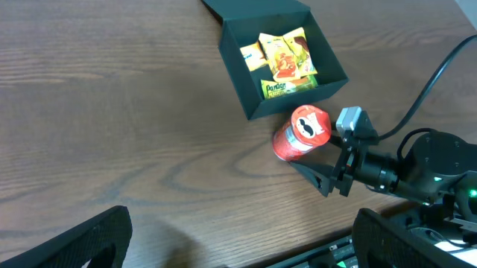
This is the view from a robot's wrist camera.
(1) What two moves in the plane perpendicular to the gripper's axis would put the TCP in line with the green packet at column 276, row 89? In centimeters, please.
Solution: Right: 7.1 centimeters; down: 6.2 centimeters.
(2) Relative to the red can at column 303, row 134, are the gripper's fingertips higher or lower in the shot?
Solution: Lower.
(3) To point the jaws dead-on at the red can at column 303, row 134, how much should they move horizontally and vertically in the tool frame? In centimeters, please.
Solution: Right: 9.9 centimeters; down: 9.6 centimeters.
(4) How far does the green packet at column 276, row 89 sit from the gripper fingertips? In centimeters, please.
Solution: About 41.7 centimeters.
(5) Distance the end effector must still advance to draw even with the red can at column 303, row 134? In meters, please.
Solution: About 0.271 meters.
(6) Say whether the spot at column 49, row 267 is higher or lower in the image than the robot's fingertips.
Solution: Lower.
